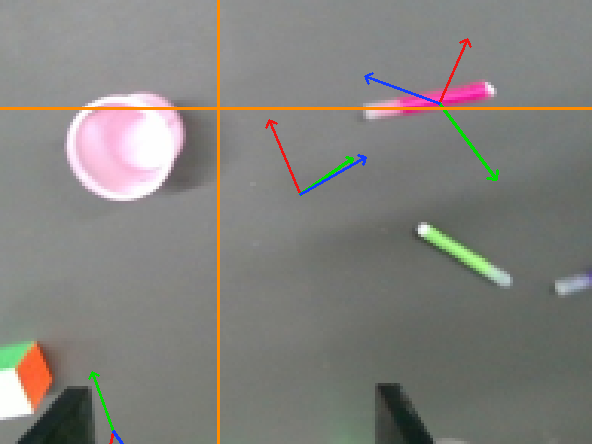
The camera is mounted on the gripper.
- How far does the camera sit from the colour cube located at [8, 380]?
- About 20.4 inches from the camera.
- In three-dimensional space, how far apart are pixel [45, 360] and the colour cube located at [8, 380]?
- Estimated: 2.5 inches.
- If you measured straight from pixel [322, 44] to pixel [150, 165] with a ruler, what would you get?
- Around 8.6 inches.
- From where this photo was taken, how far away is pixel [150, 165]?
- That's 20.3 inches.
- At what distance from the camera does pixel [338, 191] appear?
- 21.6 inches.
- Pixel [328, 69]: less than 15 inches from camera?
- Nope.
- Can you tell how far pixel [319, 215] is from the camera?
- That's 21.8 inches.
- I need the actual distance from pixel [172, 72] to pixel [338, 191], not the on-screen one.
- Around 8.5 inches, point to point.
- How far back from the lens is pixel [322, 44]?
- 19.6 inches.
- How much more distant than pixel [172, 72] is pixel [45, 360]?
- Pixel [45, 360] sits 3.5 inches further back.
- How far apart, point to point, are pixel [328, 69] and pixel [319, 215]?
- Roughly 6.2 inches.
